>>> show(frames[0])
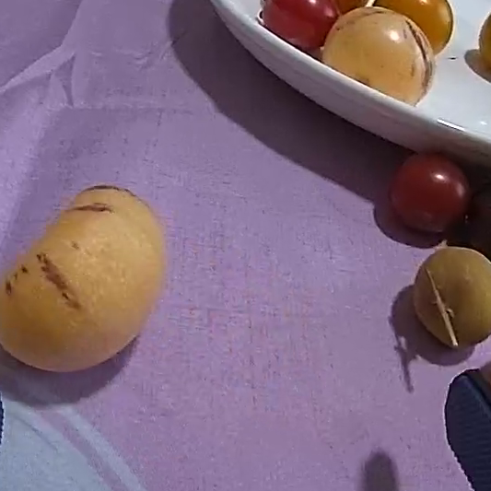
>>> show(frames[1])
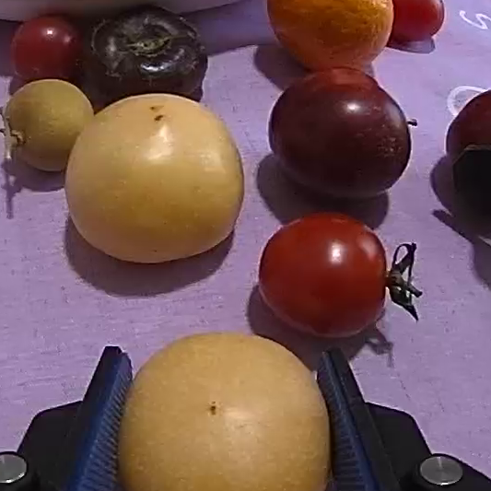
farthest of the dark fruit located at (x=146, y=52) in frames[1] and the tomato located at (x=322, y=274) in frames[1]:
dark fruit
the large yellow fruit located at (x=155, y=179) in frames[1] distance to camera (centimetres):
13
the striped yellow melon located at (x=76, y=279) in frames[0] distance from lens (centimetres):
12
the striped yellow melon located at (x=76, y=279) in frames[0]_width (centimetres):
3
